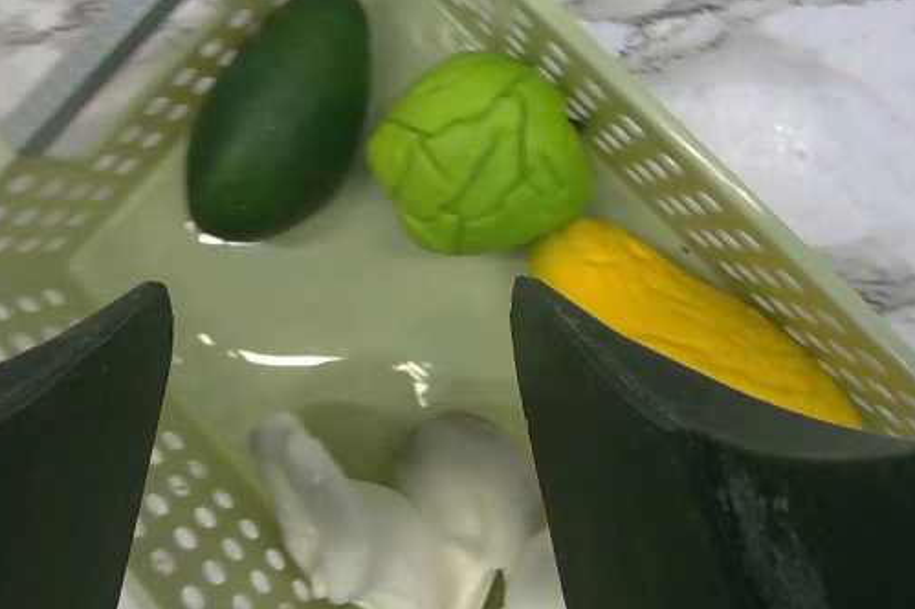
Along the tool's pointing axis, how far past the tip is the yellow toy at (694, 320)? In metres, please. 0.034
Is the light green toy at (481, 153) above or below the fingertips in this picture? above
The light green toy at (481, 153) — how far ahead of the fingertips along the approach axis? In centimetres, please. 6.6
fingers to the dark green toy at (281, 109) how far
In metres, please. 0.103
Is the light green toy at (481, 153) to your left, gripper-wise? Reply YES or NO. NO
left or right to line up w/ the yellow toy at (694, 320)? right
